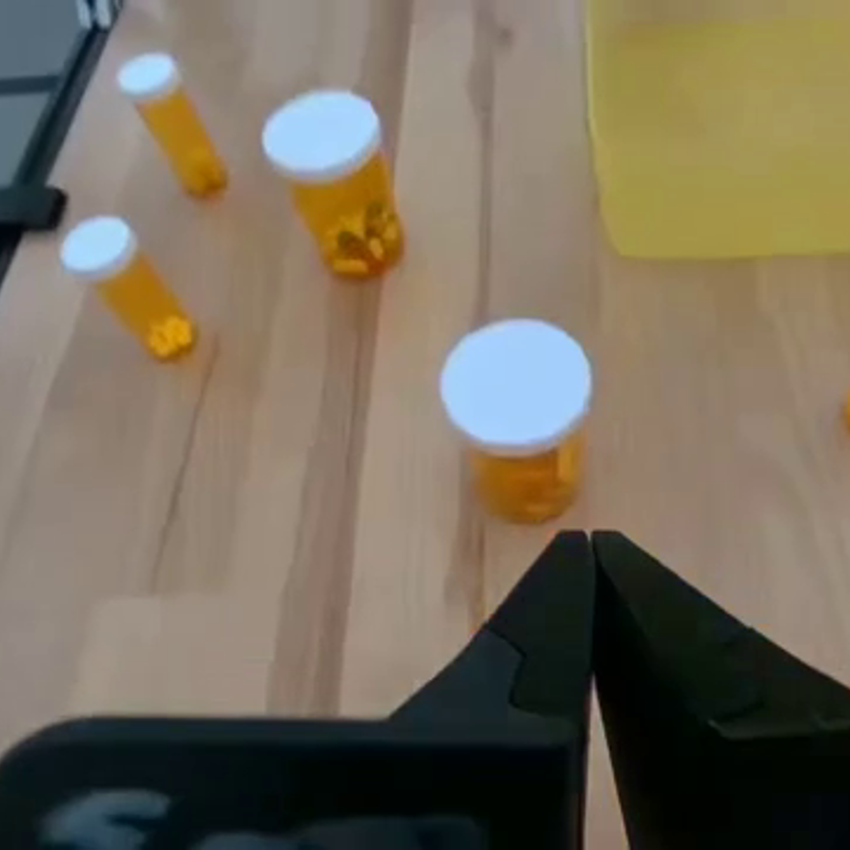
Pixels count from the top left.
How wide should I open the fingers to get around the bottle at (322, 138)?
3.9 centimeters

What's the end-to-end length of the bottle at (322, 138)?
7.5 centimeters

